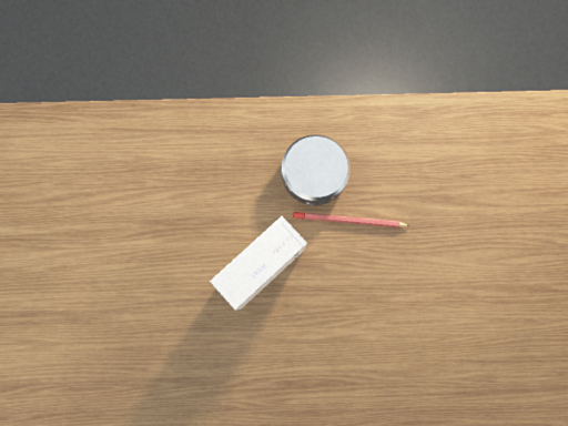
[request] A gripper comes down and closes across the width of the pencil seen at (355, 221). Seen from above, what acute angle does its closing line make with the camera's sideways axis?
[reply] 88 degrees
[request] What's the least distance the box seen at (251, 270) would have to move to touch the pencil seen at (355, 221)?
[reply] 0.019 metres
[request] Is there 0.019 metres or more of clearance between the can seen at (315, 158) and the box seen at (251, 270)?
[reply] Yep
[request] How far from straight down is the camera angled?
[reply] 11 degrees
